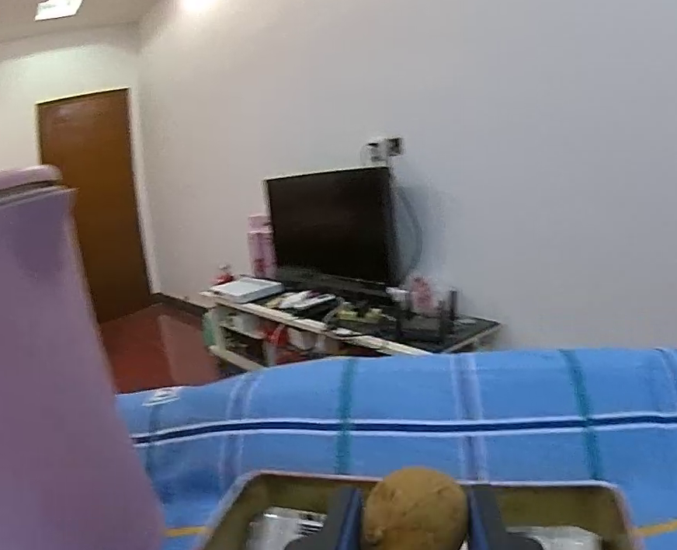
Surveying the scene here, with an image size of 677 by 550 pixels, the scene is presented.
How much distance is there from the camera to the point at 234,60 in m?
2.598

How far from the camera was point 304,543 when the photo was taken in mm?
91

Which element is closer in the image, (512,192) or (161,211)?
(512,192)

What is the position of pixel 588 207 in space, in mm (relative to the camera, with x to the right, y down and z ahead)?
(716, -230, 1258)

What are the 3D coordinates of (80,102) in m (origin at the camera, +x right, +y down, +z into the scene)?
(-2.354, -1.671, 3.675)

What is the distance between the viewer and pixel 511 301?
4.992 feet

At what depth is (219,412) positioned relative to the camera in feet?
1.053

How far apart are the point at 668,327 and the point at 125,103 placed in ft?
14.661

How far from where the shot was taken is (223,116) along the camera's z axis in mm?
2800

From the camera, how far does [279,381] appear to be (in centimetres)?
33.2

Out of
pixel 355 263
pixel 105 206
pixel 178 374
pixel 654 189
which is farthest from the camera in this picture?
pixel 105 206

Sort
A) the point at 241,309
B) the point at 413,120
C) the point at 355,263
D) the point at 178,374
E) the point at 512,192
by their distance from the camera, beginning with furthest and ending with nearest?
the point at 178,374, the point at 241,309, the point at 355,263, the point at 413,120, the point at 512,192

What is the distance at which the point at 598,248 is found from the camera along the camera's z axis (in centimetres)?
125.1

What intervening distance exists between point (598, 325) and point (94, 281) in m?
3.998

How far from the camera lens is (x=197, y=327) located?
11.390 ft

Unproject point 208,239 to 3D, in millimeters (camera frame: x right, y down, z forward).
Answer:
(-902, -269, 3230)

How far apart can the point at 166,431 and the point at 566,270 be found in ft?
4.319

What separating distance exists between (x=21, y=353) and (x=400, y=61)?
1.775 metres

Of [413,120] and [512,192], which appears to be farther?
[413,120]

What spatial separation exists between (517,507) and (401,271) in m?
1.676

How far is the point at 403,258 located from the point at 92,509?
1.712 meters

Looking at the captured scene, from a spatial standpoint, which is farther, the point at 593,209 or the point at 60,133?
the point at 60,133

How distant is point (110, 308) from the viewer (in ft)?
13.231
